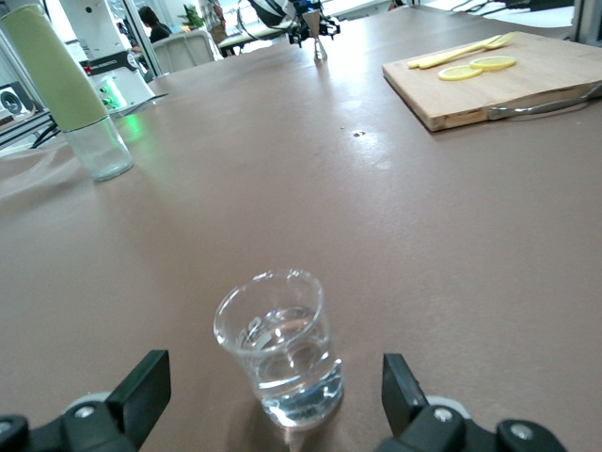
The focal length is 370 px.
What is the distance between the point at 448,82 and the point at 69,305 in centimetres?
50.2

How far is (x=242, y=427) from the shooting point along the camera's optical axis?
0.175 m

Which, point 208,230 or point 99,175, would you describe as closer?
point 208,230

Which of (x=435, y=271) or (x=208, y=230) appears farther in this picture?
(x=208, y=230)

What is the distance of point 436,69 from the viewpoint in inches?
21.70

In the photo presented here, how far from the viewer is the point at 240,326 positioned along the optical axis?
0.172m

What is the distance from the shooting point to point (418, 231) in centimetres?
26.7

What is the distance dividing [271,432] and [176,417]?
0.180 feet

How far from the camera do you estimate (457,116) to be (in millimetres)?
392

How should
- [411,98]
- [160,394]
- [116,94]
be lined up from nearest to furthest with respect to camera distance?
[160,394] < [411,98] < [116,94]

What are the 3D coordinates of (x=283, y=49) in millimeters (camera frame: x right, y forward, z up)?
(-74, 1356, 666)

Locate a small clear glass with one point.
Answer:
(280,347)

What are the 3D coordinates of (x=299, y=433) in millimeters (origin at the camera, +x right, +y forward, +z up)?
(-2, 166, -95)

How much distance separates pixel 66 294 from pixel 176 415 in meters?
0.193

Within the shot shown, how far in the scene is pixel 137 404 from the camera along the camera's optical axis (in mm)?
121

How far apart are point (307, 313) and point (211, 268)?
0.451 feet

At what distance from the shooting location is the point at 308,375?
0.156m

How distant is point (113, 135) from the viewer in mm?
564
